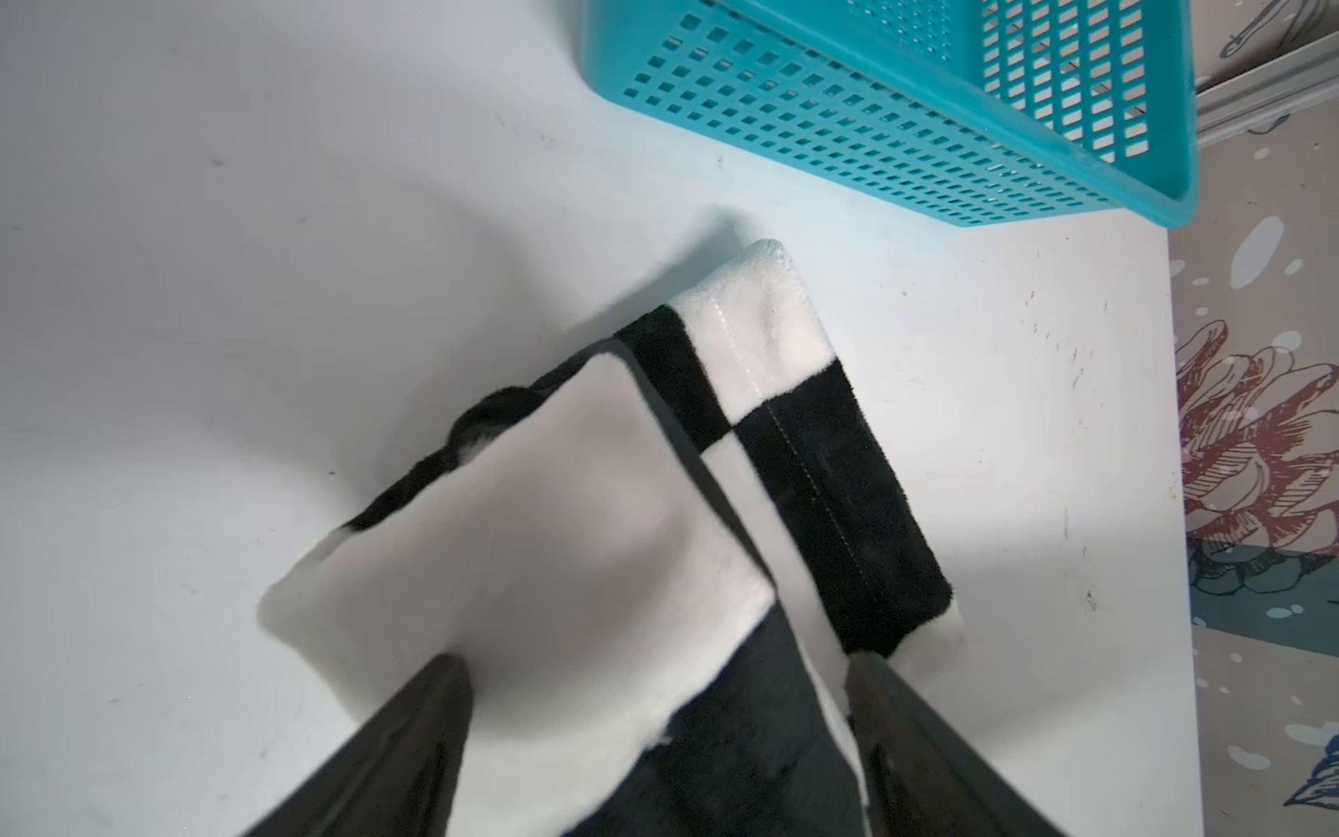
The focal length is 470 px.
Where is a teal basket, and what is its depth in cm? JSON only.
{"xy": [987, 111], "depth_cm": 17.0}
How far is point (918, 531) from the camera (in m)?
0.248
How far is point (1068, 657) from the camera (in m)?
0.365
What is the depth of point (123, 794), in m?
0.140
